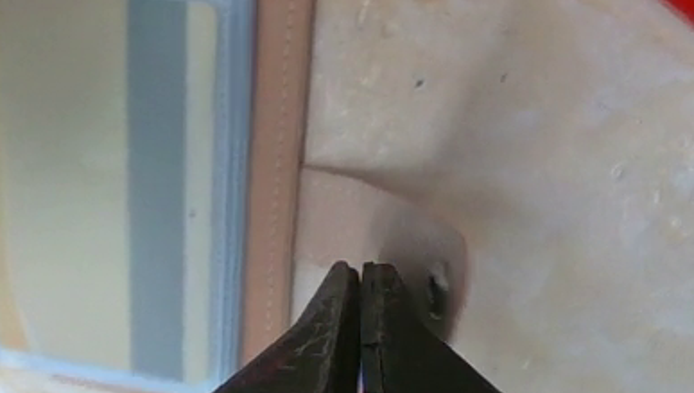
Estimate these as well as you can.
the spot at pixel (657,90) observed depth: 14.5 cm
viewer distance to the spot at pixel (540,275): 16.1 cm
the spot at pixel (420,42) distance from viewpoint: 15.3 cm
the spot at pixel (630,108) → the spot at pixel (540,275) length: 3.9 cm
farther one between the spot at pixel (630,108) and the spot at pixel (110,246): The spot at pixel (110,246)
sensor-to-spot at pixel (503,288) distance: 16.4 cm
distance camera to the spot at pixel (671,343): 15.9 cm
